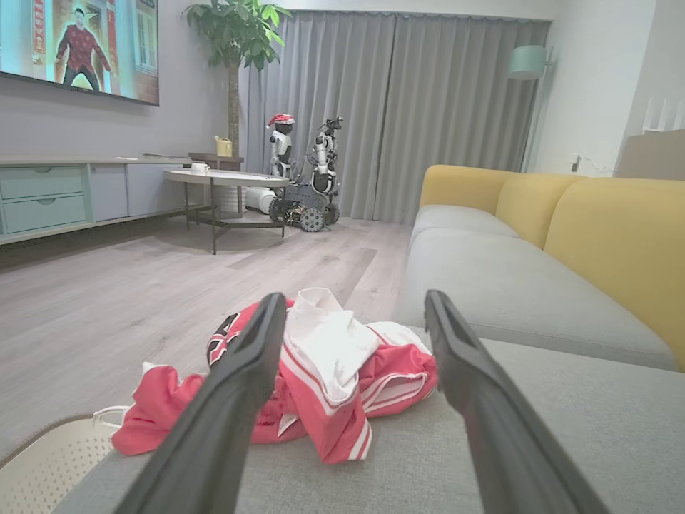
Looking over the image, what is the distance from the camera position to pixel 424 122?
3.581 meters

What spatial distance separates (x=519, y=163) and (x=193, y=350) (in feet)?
11.401

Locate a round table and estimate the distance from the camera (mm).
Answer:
(224, 178), 2051 mm

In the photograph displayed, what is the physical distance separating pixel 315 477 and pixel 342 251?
2.195 metres

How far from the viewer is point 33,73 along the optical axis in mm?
1746

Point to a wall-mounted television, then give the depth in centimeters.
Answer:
(59, 42), 185.1 centimeters

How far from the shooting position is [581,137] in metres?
2.144

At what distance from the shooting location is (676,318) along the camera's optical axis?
726 mm

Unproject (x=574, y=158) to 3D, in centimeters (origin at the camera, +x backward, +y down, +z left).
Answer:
(-219.2, -62.9, -147.9)

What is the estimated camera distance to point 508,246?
1.348m

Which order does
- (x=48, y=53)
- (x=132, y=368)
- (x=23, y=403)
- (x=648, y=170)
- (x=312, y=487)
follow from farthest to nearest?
(x=48, y=53) > (x=648, y=170) > (x=132, y=368) > (x=23, y=403) > (x=312, y=487)

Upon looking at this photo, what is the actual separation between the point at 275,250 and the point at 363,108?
211.0 centimetres

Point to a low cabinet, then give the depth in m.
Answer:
[38,200], 1.620 m

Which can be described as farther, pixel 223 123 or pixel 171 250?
pixel 223 123

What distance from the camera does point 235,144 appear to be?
10.958 feet

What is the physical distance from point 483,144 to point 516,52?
0.852 meters

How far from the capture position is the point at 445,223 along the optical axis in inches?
73.94

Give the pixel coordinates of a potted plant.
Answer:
(235, 29)

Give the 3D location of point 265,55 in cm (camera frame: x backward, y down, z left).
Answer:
(-309.6, -174.8, 67.0)

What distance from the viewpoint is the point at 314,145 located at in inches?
116.36

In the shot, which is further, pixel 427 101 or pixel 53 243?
pixel 427 101
